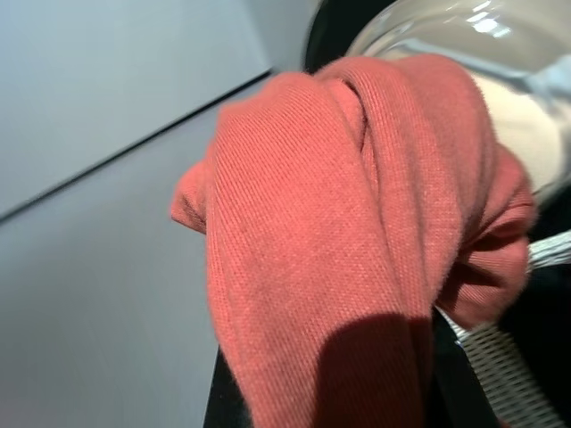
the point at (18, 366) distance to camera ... 2.9 feet
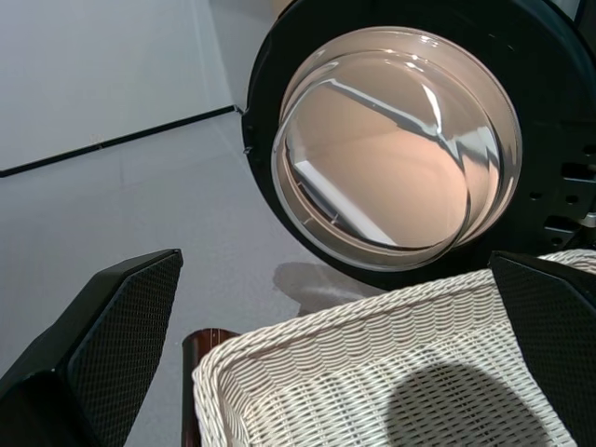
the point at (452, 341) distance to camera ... 1.1 feet
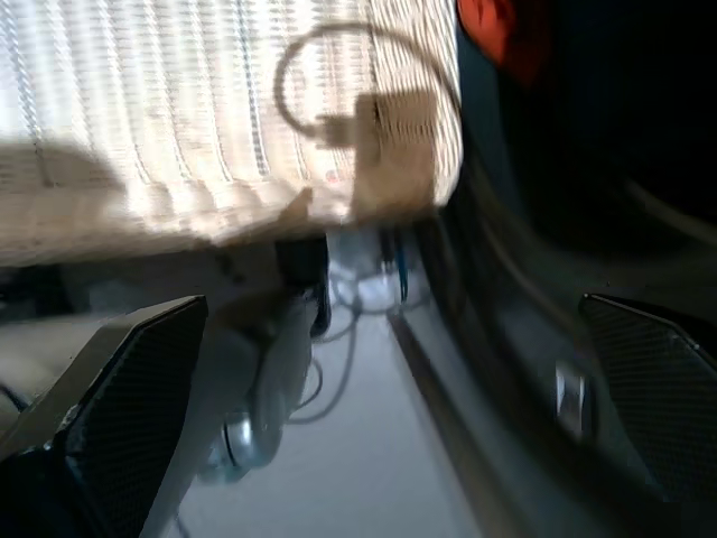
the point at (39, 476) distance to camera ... 0.2 feet
